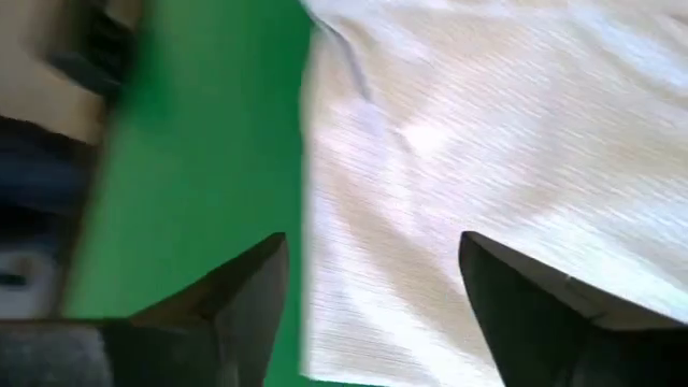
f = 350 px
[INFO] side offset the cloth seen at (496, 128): Right: 89 millimeters.
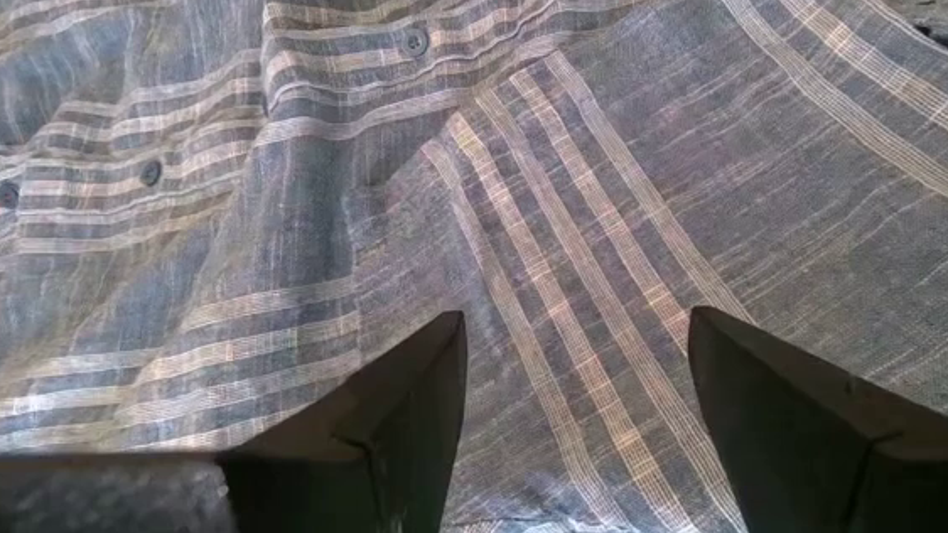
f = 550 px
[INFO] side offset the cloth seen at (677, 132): Right: 46 millimeters.
